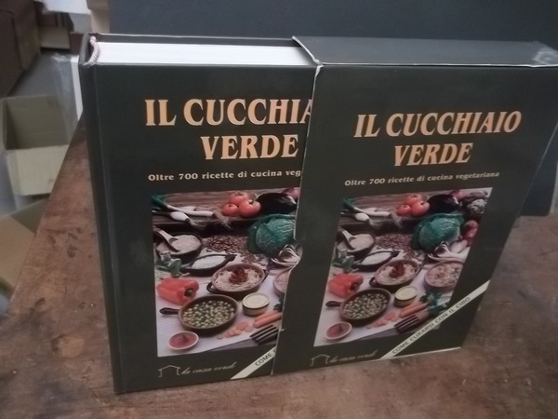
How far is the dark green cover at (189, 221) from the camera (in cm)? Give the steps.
Edges: (187, 35), (187, 386)
Actual size ≈ 23.6 cm
Size in pixels = 386 - 35 = 351 px
Focal length ≈ 520 px
Depth = focal length * actual size / size in pixels = 520 * 23.6 / 351 = 35.0 cm
